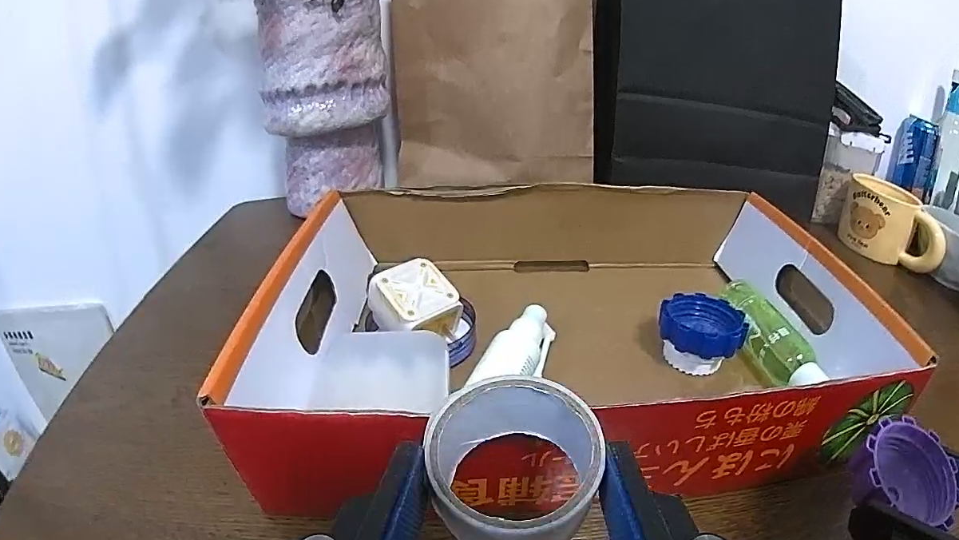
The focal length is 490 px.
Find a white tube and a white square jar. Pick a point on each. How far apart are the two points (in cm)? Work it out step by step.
White tube: pixel (516, 343), depth ≈ 25.7 cm
White square jar: pixel (414, 299), depth ≈ 27.0 cm
Difference in the image plane ≈ 6.1 cm
Depth difference = 27.0 - 25.7 = 1.3 cm
Total distance = √(difference in the image plane² + depth difference²) = √(6.1² + 1.3²) = 6.2 cm
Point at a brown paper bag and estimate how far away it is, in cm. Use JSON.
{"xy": [492, 67], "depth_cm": 43.4}
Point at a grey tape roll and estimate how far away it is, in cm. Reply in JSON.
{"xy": [513, 470], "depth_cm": 17.4}
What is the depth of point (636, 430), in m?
0.166
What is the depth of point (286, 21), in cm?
33.8
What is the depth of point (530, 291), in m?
0.351
